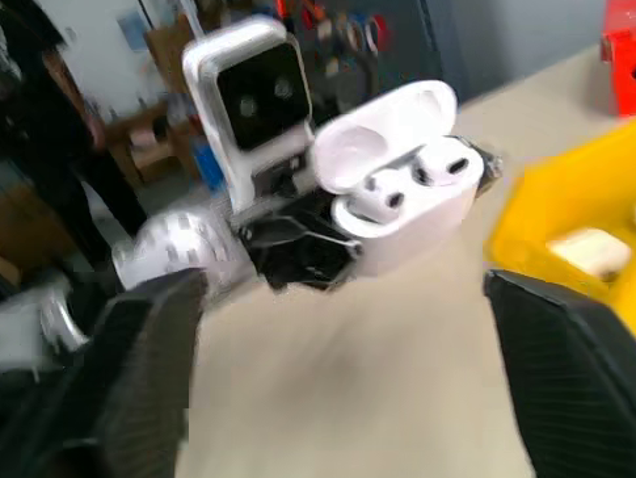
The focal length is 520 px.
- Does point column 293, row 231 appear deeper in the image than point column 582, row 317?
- Yes.
